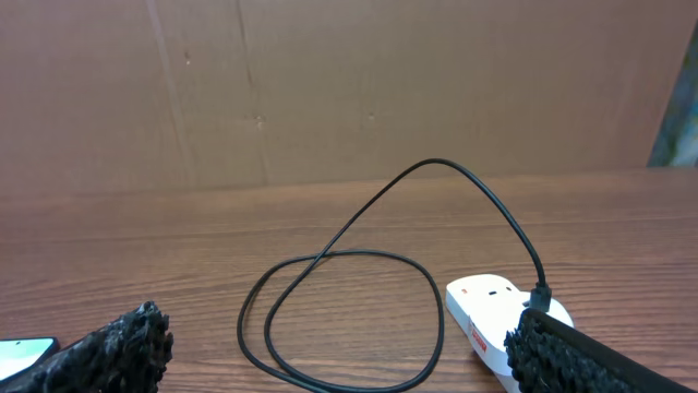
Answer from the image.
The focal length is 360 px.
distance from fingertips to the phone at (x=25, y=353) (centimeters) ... 38.3
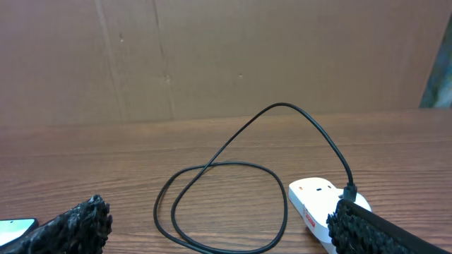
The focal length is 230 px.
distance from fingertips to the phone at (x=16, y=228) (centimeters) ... 38.3
